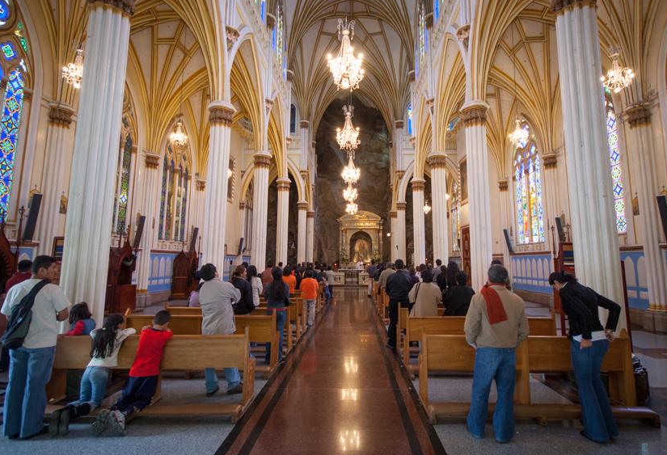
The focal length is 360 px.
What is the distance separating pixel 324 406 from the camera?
4025mm

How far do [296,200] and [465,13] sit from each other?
2428 centimetres

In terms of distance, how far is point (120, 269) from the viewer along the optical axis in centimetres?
1060

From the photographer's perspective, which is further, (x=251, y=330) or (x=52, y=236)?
(x=52, y=236)

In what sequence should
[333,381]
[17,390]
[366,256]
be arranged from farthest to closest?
[366,256] → [333,381] → [17,390]

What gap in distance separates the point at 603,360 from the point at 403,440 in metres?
2.23

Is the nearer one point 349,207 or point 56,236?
point 56,236

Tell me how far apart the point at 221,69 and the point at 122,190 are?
6.72 meters

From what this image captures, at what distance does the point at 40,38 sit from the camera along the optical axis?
9.78 meters

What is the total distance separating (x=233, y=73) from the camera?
43.8 feet

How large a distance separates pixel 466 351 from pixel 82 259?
5.38 metres

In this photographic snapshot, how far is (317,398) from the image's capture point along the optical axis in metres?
4.30

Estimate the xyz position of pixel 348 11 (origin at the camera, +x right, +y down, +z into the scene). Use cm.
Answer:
(96, -1362, 2287)

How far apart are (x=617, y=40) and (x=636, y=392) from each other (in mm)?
10113

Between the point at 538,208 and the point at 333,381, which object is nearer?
the point at 333,381

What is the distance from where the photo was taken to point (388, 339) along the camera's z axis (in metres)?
7.18

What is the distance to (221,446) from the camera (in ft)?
10.0

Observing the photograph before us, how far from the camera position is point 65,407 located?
11.0 feet

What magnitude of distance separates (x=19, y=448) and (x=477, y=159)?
1000 centimetres

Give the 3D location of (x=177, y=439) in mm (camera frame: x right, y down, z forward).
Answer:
(-1379, 1871, 3191)

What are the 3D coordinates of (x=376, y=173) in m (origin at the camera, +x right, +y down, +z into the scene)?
(3.80, -4.83, 32.32)

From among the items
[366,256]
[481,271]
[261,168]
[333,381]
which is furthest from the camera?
[366,256]

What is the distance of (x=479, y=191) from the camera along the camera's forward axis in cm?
952
